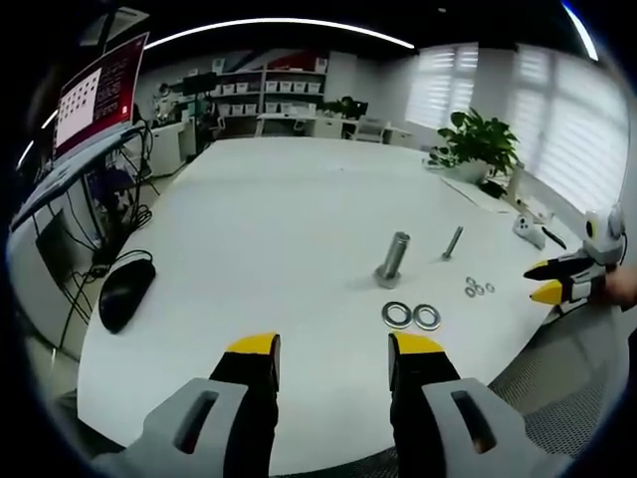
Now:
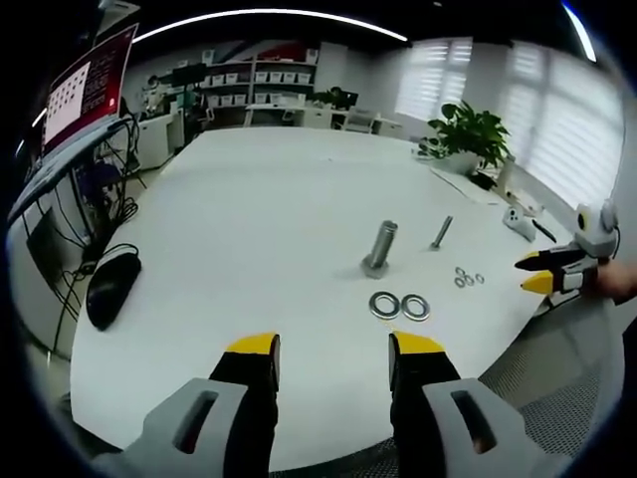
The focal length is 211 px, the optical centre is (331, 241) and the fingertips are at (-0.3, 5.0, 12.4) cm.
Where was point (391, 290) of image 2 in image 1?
[403, 300]
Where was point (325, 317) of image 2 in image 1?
[337, 325]
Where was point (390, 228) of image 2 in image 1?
[403, 239]
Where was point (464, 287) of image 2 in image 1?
[474, 296]
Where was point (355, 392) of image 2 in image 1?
[359, 398]
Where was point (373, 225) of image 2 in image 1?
[385, 236]
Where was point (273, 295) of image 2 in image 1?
[282, 302]
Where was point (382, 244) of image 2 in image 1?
[395, 255]
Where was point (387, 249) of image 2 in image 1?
[399, 260]
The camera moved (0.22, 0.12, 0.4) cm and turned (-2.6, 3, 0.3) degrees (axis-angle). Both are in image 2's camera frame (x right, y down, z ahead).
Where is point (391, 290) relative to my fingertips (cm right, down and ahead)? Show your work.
Same point in image 1: (403, 300)
Lens distortion: small
Corrected for the turn = (403, 300) rotated by (2.6, -3, -0.3) degrees = (390, 289)
Parallax in x = 390 - 391 = -1 px, too small to triangulate
Depth: about 23.7 cm
Right of the camera: about 7.1 cm
Down from the camera: about 5.8 cm
Offset = (right, down, depth) - fingertips = (7.1, 5.8, 23.7) - (-0.3, 5.0, 12.4) = (7.4, 0.8, 11.3) cm
Between the fingers? no
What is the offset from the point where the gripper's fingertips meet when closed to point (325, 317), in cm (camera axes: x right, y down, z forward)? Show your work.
Same point in image 1: (337, 325)
Lens distortion: small
Corrected for the turn = (337, 325) rotated by (2.6, -3, -0.3) degrees = (326, 314)
Parallax in y = 314 - 317 = -3 px, too small to triangulate
Depth: about 19.9 cm
Right of the camera: about -0.5 cm
Down from the camera: about 7.5 cm
Offset = (right, down, depth) - fingertips = (-0.5, 7.5, 19.9) - (-0.3, 5.0, 12.4) = (-0.2, 2.5, 7.5) cm
Between the fingers? no
